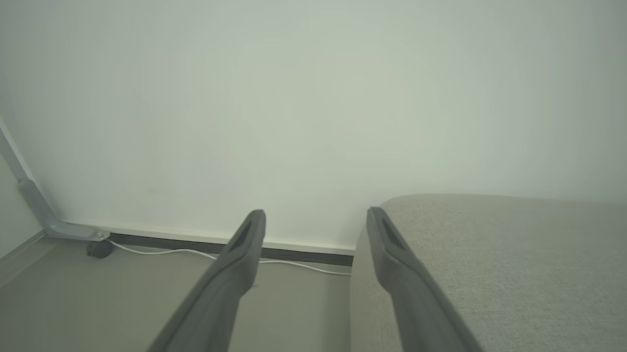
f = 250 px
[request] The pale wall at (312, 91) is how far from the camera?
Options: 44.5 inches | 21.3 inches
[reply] 21.3 inches
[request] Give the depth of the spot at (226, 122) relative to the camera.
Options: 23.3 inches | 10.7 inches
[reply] 23.3 inches
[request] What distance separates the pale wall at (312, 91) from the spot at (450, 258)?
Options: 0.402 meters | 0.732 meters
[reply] 0.402 meters
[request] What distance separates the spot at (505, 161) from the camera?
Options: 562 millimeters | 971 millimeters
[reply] 562 millimeters
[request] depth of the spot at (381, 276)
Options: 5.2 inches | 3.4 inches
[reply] 3.4 inches
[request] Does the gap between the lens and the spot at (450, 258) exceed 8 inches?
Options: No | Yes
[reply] Yes
